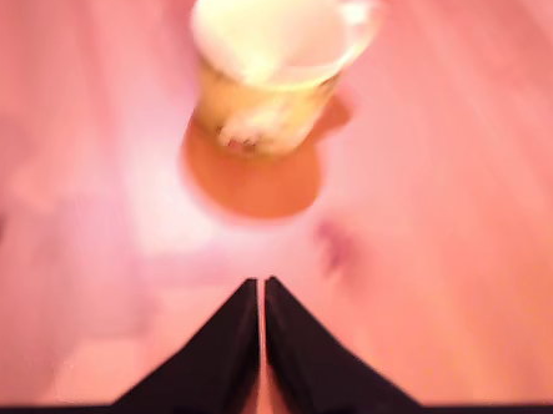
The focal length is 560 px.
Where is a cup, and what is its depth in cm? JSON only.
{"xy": [281, 23], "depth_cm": 29.9}
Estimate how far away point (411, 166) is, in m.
0.33
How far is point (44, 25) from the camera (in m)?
0.35
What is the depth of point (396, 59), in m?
0.38
